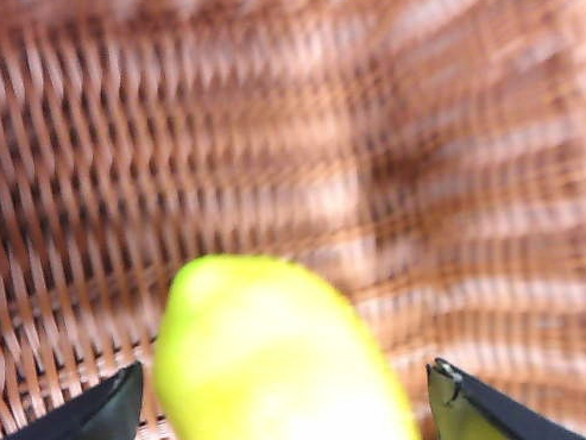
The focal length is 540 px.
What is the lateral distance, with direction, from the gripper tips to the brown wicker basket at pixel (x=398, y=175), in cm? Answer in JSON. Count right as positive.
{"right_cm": 3.7}
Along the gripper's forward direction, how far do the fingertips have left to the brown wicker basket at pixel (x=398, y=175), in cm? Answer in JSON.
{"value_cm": 6.8}
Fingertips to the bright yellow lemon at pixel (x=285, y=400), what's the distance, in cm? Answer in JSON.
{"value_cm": 1.2}
